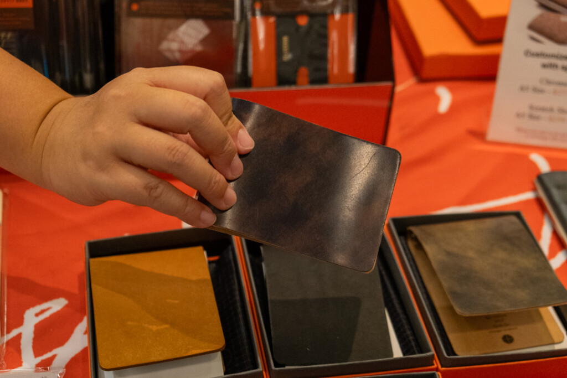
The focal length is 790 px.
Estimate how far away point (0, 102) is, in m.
0.435
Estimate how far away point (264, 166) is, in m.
0.417
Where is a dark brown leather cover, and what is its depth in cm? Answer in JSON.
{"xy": [310, 189], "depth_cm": 41.8}
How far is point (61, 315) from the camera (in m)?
0.483
